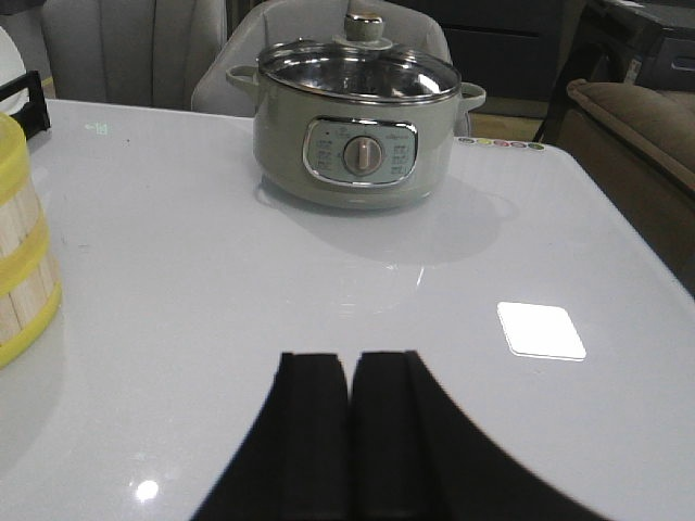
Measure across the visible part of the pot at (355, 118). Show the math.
True span ~ 25.3 cm
Edge pixels: (258, 56), (442, 176)
Apparent span = sqrt((442 - 258)**2 + (176 - 56)**2) = 220 px
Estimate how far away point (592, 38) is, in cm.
200.1
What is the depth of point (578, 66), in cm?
205.0
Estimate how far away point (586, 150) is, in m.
1.516
